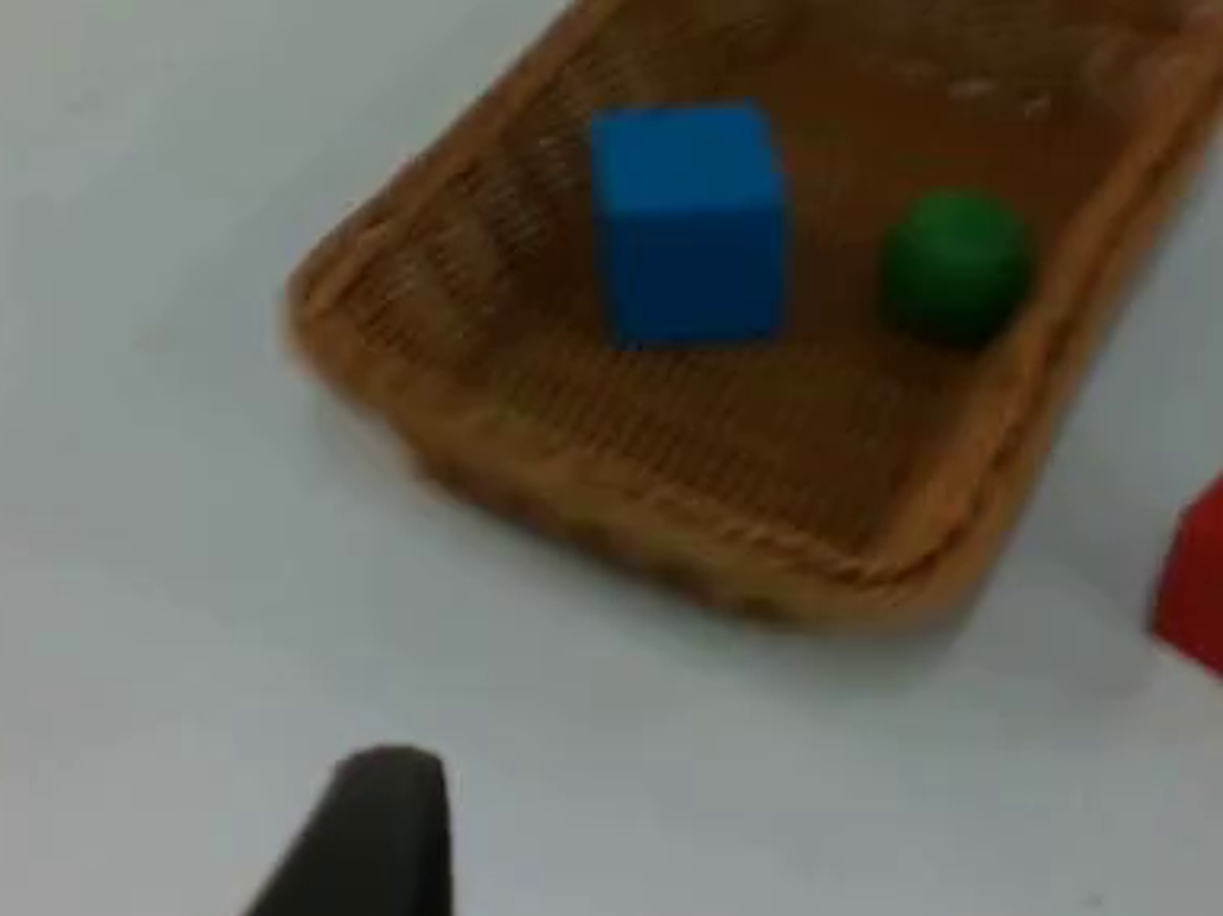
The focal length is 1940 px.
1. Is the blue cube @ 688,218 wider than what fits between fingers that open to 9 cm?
no
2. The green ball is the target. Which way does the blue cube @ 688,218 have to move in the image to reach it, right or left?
right
